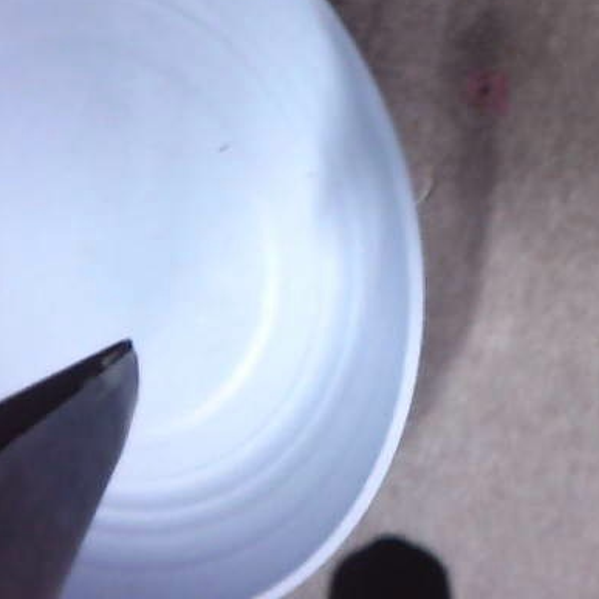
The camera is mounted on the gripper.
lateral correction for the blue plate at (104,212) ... left
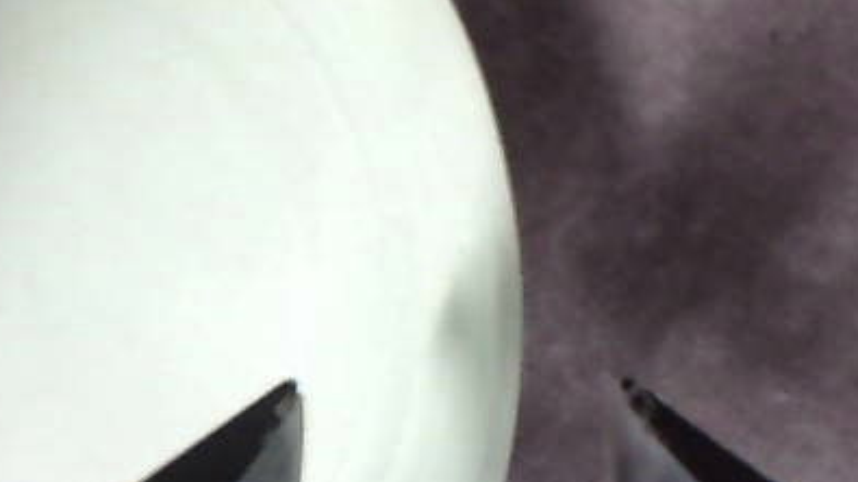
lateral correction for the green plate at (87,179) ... left
